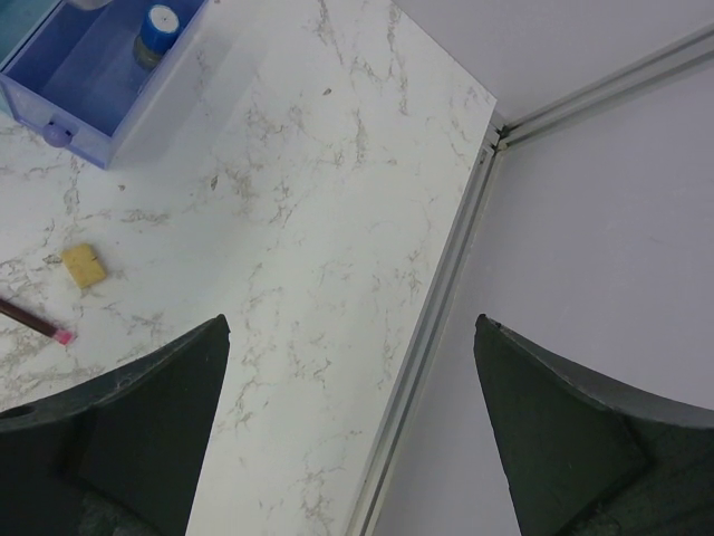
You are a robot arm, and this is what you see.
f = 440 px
What is the depth value of point 697,318 in metres?
Answer: 0.344
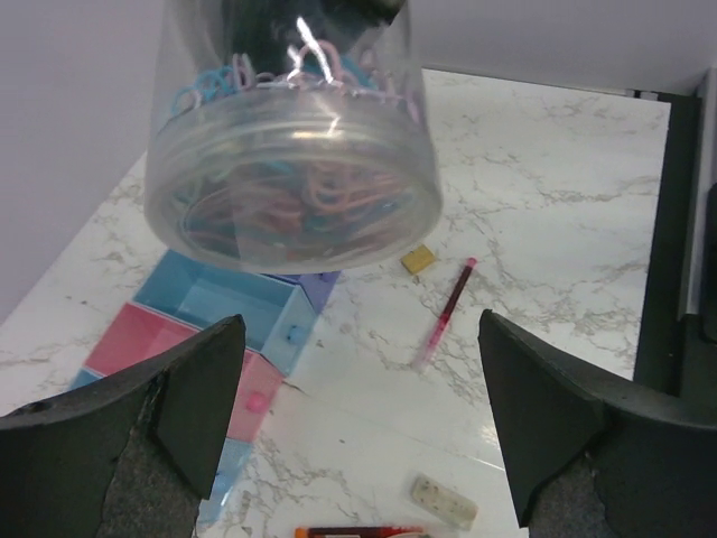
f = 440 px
What is the depth value of point 621,331 in metres?
Answer: 0.433
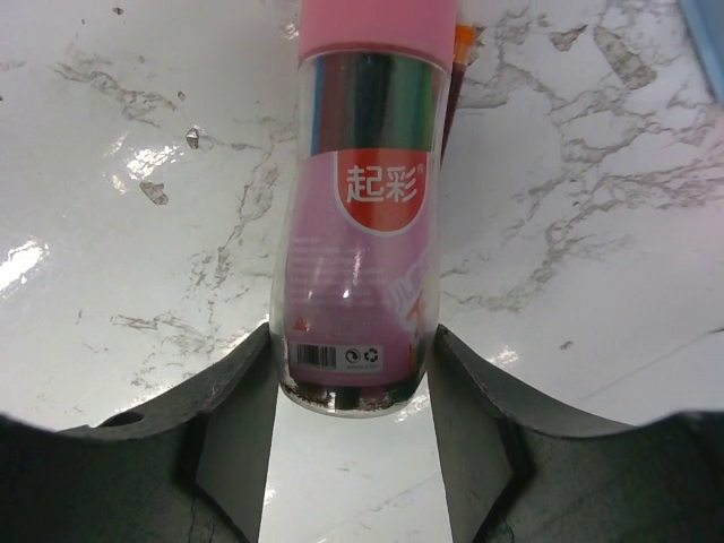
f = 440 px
What is the depth value of point 197,65 in metres?
Answer: 0.147
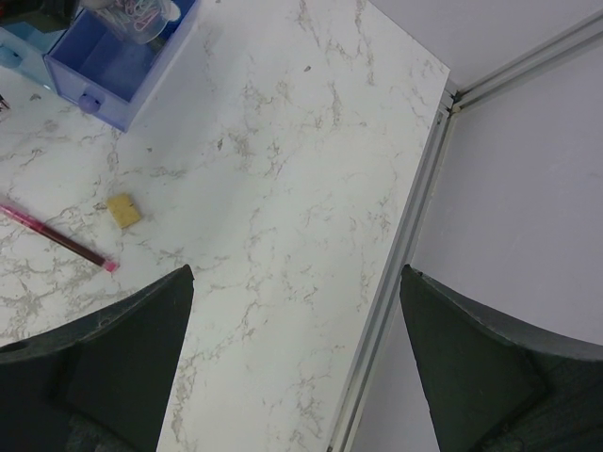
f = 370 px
What is the depth value of point 18,48 in metres?
Answer: 0.323
